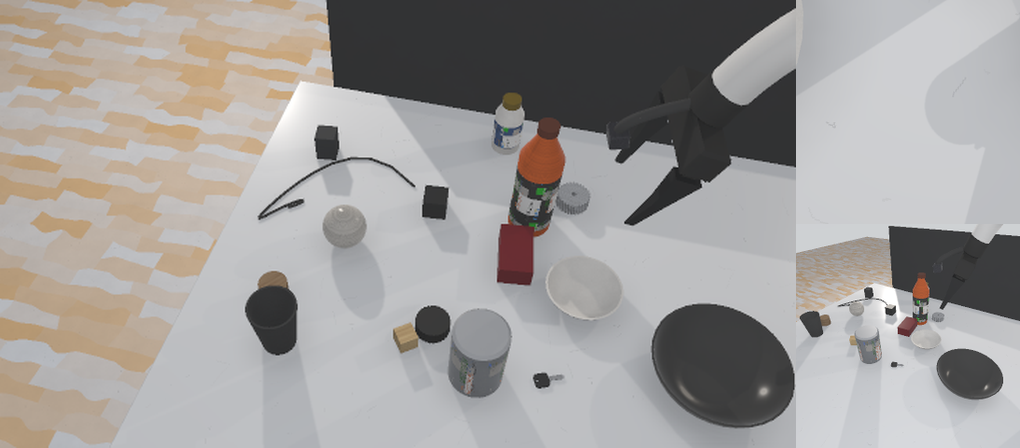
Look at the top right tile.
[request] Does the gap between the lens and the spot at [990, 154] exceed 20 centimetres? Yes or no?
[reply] yes
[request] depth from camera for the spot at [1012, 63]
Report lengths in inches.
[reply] 9.8
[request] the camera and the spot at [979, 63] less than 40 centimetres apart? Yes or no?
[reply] yes
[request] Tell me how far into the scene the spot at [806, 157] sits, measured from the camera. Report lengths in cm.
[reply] 24.5
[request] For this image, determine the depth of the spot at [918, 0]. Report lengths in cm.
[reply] 24.2
